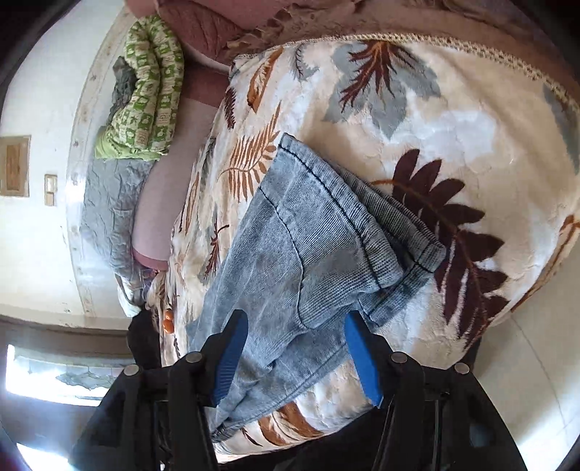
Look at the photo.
1. From where this photo was taken, how far away is the surface at column 208, row 403?
Options: 60 millimeters | 38 millimeters
60 millimeters
2. How far does the surface at column 335, row 332 lie from the point of view of this shot?
Options: 165 millimeters | 16 millimeters | 75 millimeters | 34 millimeters
165 millimeters
3. For this image, determine the depth of the surface at column 364, row 204.
Options: 146 millimeters | 250 millimeters
146 millimeters
